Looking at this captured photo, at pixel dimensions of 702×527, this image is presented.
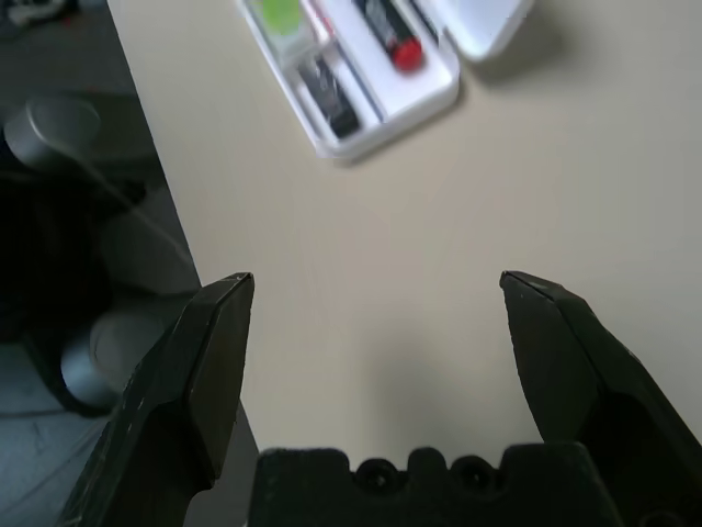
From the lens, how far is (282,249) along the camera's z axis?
0.234m

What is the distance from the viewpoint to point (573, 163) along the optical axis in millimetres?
220

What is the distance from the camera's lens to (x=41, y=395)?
41.3 centimetres

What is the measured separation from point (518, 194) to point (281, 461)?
19.8 centimetres

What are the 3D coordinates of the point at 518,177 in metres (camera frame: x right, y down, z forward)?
(0.090, -0.044, 0.223)

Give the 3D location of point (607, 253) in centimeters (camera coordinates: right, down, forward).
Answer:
(12.9, -0.5, 21.1)

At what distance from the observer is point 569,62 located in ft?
0.767

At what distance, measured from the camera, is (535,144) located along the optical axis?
0.226 meters

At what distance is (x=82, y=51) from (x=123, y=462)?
158.6 centimetres

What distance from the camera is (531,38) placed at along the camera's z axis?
9.44 inches

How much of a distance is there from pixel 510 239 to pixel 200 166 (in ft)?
0.577

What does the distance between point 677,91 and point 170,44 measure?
0.285 metres

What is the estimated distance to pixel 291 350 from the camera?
8.77 inches

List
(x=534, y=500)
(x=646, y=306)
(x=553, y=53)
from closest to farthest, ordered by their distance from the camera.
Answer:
(x=534, y=500) → (x=646, y=306) → (x=553, y=53)

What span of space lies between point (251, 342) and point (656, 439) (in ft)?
0.612

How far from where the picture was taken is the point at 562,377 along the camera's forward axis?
91 mm

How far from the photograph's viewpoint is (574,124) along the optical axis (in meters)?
0.225

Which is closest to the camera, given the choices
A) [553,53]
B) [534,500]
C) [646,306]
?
[534,500]

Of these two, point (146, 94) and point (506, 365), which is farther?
point (146, 94)

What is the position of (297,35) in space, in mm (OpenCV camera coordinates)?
(-27, -133, 252)

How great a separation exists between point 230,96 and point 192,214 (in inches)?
2.94

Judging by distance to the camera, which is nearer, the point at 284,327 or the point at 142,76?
the point at 284,327

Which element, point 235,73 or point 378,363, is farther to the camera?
point 235,73
